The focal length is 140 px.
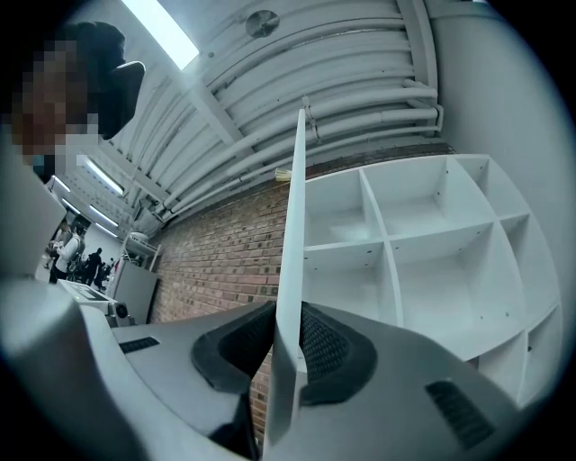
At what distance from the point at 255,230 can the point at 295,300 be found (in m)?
0.98

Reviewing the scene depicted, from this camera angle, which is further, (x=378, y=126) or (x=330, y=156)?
(x=330, y=156)

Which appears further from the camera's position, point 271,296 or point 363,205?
point 271,296

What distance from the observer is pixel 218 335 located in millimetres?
54

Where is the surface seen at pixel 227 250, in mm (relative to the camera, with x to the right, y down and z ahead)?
(-506, 147, 1062)

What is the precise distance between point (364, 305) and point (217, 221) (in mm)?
1488

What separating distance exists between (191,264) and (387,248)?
159.4 centimetres

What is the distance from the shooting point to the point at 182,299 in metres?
1.03

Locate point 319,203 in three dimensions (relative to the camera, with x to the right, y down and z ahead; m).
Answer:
(0.155, -0.149, 0.660)

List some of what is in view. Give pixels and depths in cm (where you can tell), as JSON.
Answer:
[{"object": "shelves", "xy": [423, 234]}, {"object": "door", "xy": [290, 253], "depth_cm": 10.7}]

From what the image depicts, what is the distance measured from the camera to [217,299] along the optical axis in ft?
2.81

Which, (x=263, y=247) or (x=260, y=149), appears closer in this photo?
(x=263, y=247)

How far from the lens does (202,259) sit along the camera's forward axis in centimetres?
116.6

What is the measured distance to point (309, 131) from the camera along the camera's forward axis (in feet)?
2.96

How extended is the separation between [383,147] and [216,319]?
4.819ft

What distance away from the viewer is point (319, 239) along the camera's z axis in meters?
0.67

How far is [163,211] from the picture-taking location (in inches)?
74.67

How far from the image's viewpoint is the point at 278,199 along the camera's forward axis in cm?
110.9
